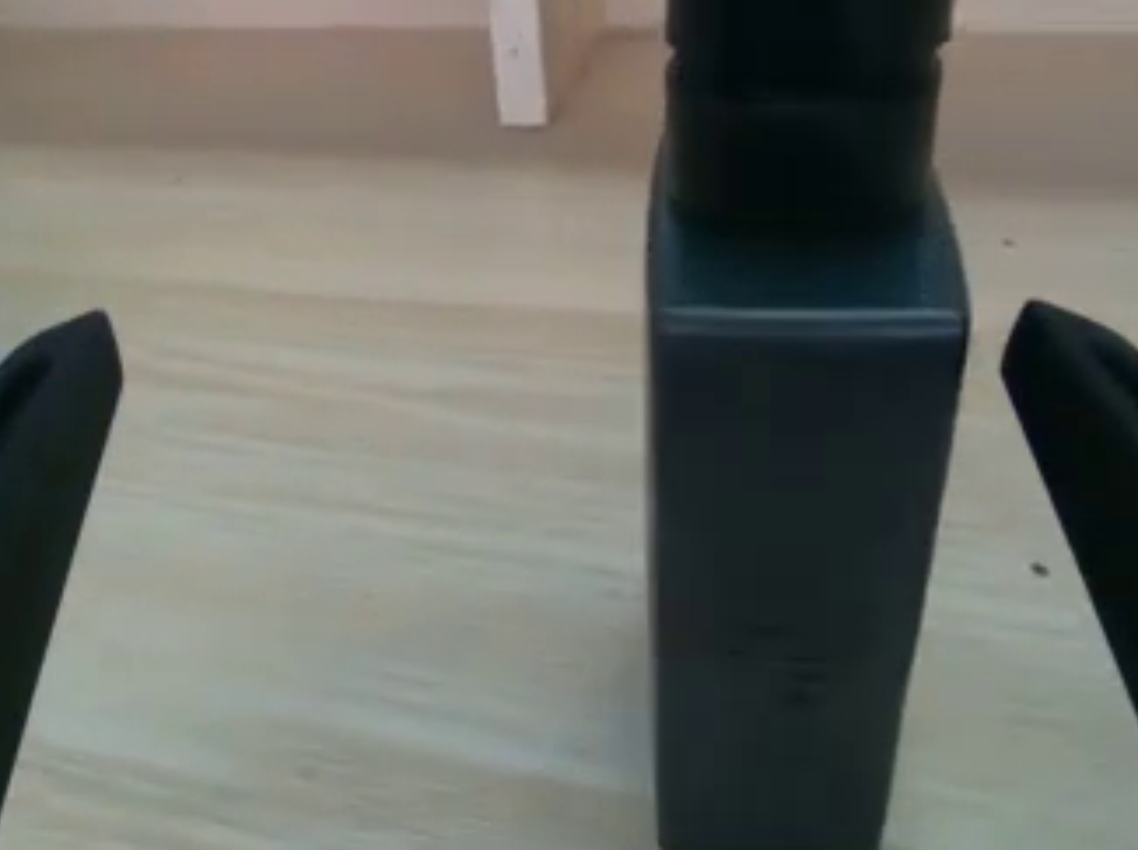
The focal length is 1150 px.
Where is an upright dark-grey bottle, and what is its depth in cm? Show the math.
Pixel: (807, 463)
Opposite edges: (649, 356), (964, 356)
Span in pixels = 964 - 649 = 315 px
Real span ≈ 3.1 cm
Depth = focal length · real span / span in pixels = 1150 · 3.1 / 315 = 11.3 cm
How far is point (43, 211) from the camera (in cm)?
41.0
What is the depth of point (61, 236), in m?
0.393
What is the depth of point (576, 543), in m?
0.240
